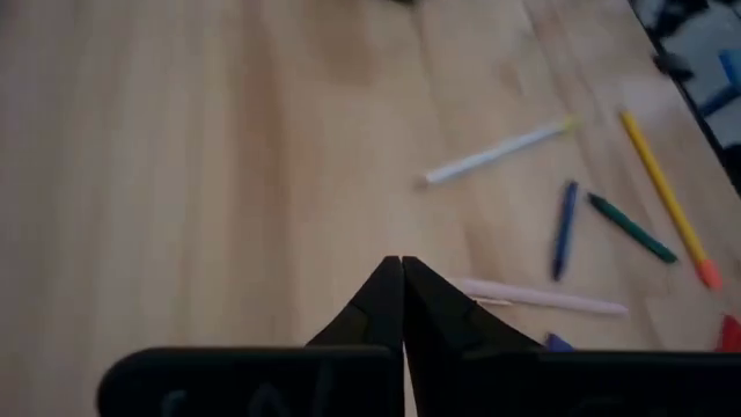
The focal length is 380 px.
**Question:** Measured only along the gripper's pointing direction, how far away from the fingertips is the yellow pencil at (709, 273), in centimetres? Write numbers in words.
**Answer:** Seventeen centimetres.

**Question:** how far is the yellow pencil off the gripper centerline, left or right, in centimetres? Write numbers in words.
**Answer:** Twenty-six centimetres right.

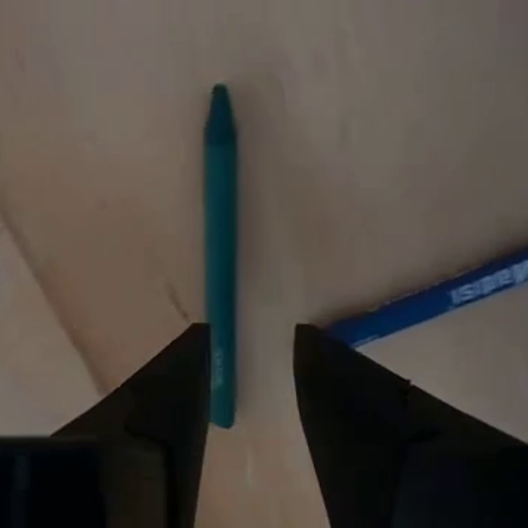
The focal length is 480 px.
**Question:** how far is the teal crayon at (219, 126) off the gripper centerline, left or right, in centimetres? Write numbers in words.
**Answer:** One centimetre left.

